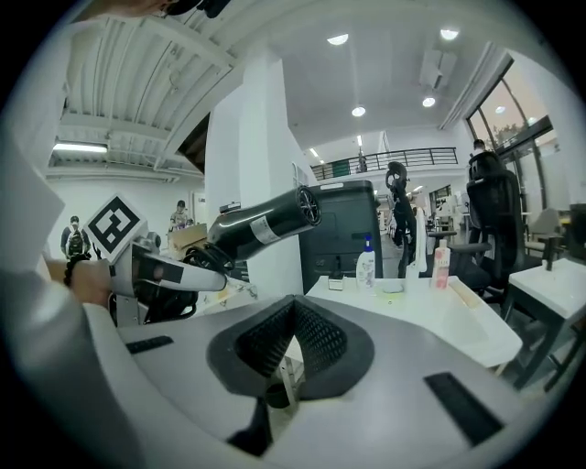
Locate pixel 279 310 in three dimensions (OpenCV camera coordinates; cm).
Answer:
(-1.0, 5.3, 8.4)

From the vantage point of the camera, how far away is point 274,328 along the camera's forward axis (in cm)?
7.8

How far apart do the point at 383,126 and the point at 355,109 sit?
158.0cm

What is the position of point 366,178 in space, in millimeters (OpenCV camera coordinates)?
(3075, -2251, 5366)

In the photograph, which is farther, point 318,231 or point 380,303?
point 318,231

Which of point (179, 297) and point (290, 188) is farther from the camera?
point (290, 188)

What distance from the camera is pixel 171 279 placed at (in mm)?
118

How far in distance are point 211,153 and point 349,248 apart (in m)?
1.610

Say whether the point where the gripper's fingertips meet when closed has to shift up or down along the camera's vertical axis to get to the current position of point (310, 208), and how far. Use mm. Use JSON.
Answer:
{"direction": "up", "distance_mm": 75}

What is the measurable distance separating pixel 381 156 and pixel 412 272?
21.716 feet

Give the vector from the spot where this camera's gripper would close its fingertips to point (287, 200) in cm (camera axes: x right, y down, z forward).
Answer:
(0.0, -8.1, 1.7)

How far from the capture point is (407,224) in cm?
67.6

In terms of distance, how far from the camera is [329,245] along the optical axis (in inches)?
33.21

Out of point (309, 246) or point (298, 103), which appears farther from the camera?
point (298, 103)

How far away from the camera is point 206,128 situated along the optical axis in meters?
1.673

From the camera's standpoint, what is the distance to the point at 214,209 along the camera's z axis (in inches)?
50.90

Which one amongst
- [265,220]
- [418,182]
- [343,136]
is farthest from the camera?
[343,136]

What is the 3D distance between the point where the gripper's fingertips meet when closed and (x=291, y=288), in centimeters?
68.0

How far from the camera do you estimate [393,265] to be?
224.0cm

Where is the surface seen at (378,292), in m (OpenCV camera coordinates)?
(0.368, 0.274, 0.527)

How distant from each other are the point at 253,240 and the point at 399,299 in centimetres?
63.3

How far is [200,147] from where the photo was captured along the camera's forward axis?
6.610 ft

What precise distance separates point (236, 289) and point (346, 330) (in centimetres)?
73.1

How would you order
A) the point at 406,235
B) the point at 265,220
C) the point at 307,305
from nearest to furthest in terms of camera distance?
the point at 307,305, the point at 265,220, the point at 406,235

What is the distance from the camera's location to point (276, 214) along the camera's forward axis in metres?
0.128

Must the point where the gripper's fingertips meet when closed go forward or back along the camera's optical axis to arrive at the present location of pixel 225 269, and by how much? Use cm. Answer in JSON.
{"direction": "forward", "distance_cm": 6.9}

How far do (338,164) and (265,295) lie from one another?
628.5cm
